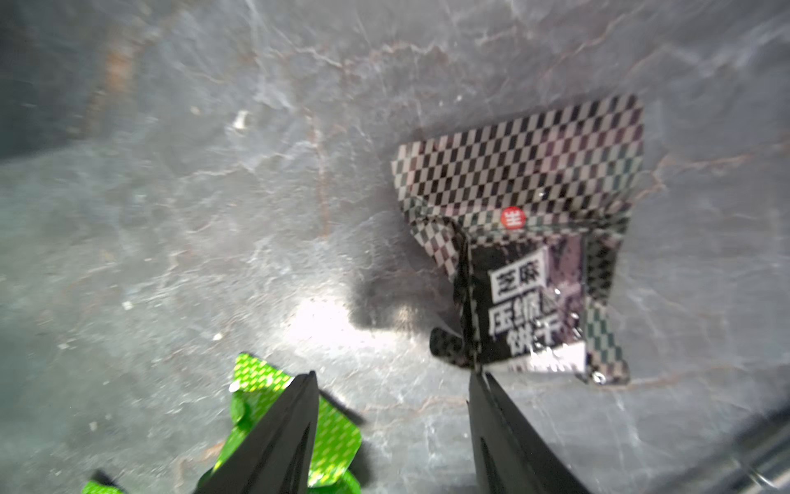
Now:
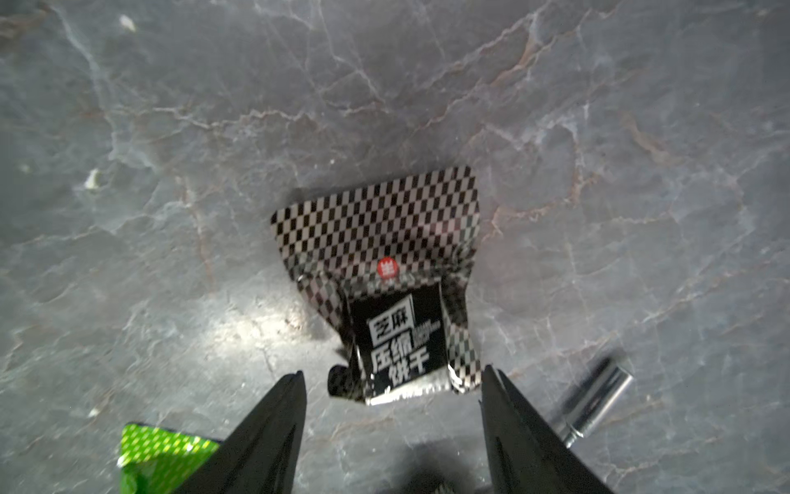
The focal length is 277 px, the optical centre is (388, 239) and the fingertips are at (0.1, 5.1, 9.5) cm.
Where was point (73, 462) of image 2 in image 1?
[198, 378]
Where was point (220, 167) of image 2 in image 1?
[347, 106]
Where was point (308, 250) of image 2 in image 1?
[425, 194]
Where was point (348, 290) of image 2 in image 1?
[469, 235]
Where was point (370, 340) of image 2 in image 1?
[490, 295]
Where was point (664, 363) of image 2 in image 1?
out of view
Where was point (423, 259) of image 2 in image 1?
[560, 210]
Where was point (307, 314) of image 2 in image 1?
[412, 267]
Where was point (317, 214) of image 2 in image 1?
[438, 155]
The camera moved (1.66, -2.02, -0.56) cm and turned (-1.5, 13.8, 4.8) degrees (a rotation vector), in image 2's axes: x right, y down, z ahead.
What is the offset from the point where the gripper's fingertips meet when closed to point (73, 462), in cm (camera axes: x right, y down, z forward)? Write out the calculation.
Same point in image 1: (198, 378)
Lens distortion: small, but non-square pixels can throw off triangulation
Depth by eye ≈ 12.4 cm
Right of the camera ≈ -14.1 cm
Down from the camera ≈ 9.3 cm
From the fingertips = (right, down, depth) - fingertips = (-14.1, 9.3, 12.4) - (0.1, 5.1, 9.5) = (-14.2, 4.2, 2.9) cm
Between the fingers? no
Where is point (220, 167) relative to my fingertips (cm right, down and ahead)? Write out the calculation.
Same point in image 1: (347, 106)
Lens distortion: small
With the camera's turn undone = (347, 106) rotated by (1.5, -13.8, -4.8) degrees = (261, 94)
Shift in y = 94 - 167 = -73 px
Pixels from centre = 94 - 239 = -145 px
Depth = (focal length * move down - pixels from centre * move ahead) / shift = (277 * (-2.02) - (-145) * (-0.56)) / (-73) = (-559.54 - 81.2) / (-73) = -640.74 / (-73) = 8.8 cm
Right of the camera ≈ -5.4 cm
Down from the camera ≈ -2.1 cm
From the fingertips = (right, down, depth) - fingertips = (-5.4, -2.1, 8.8) - (0.1, 5.1, 9.5) = (-5.5, -7.2, -0.7) cm
Between the fingers? no
